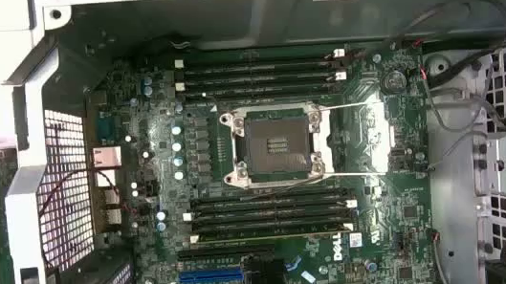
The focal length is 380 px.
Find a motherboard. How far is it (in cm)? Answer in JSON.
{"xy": [283, 153], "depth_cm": 34.9}
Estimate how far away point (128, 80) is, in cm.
34.6
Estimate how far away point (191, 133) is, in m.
0.348
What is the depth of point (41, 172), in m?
0.210
